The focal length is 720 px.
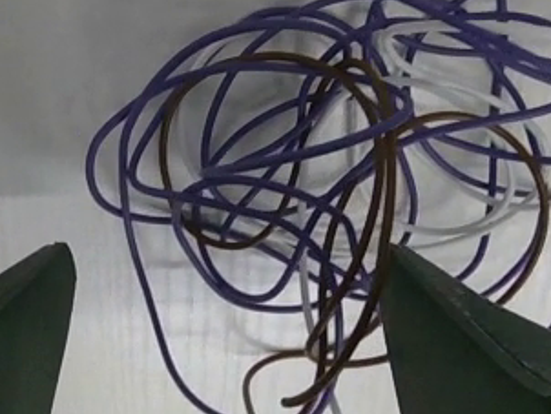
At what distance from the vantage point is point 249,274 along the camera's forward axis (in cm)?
18.7

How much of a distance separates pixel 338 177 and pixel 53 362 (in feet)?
0.262

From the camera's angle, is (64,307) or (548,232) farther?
(548,232)

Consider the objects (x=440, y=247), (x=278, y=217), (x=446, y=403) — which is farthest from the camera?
(x=440, y=247)

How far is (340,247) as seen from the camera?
0.184 meters

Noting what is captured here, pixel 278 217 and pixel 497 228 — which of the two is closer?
pixel 278 217

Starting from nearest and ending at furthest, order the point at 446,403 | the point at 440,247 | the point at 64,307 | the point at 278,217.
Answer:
the point at 446,403 → the point at 64,307 → the point at 278,217 → the point at 440,247

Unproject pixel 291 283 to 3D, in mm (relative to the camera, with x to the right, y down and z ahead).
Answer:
(4, 20, 192)

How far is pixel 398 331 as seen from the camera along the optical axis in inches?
5.46

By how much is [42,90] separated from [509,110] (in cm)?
10.8

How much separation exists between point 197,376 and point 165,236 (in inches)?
1.95

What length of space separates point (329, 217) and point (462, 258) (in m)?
0.045

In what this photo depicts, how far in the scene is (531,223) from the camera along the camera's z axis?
19.8 cm

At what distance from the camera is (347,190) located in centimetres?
17.6

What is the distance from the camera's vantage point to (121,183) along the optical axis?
0.161 metres

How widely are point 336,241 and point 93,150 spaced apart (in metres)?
0.065

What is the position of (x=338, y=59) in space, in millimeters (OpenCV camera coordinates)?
(14, -33, 157)

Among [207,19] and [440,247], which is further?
[440,247]

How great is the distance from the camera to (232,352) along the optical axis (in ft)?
0.659

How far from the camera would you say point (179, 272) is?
18.2 centimetres

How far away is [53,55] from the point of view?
14.5 centimetres

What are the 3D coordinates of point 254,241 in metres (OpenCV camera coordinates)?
(-0.005, 0.008, 0.177)

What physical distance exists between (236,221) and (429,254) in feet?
0.183
